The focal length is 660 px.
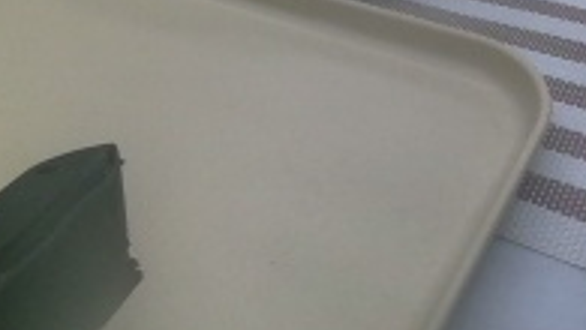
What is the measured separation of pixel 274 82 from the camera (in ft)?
0.714

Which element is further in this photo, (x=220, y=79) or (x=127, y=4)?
(x=127, y=4)

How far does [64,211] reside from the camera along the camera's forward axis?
0.078 metres

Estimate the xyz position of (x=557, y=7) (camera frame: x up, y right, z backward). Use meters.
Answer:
(0.059, 0.099, -0.235)

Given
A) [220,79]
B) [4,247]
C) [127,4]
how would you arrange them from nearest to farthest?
1. [4,247]
2. [220,79]
3. [127,4]

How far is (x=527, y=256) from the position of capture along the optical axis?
0.163 m

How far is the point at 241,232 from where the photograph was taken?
0.176 m

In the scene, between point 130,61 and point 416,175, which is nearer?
point 416,175

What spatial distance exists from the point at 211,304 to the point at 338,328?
3.1cm

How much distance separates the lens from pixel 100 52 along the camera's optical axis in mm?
240

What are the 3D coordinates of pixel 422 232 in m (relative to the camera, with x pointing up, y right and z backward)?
(-0.017, 0.034, -0.169)

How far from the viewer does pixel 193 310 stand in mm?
162

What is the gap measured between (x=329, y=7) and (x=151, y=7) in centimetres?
7.2

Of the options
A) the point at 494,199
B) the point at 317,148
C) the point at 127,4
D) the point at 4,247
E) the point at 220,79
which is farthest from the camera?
the point at 127,4

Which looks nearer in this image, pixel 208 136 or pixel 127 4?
pixel 208 136

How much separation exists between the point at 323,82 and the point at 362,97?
0.61 inches

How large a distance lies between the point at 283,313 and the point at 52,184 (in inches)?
3.42

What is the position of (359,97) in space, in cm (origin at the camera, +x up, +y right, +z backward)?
(2.2, 2.1, -20.7)

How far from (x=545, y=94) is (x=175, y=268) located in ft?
0.371

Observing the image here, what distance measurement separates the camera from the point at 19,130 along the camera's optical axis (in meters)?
0.215

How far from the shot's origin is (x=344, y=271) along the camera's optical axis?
0.539 feet

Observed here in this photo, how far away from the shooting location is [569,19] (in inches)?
8.98

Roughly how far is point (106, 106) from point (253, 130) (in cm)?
5.2
